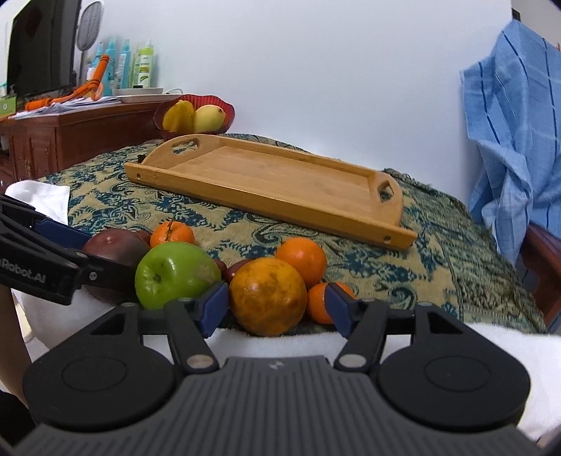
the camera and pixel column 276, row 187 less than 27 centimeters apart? no
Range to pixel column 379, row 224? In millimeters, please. approx. 255 millimeters
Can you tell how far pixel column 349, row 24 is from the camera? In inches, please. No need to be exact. approx. 23 inches
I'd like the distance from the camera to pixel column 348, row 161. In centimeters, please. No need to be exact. approx. 75 centimeters
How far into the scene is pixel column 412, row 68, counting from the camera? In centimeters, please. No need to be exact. approx. 58 centimeters
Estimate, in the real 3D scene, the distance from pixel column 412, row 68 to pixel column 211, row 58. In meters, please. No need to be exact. approx. 0.64 meters
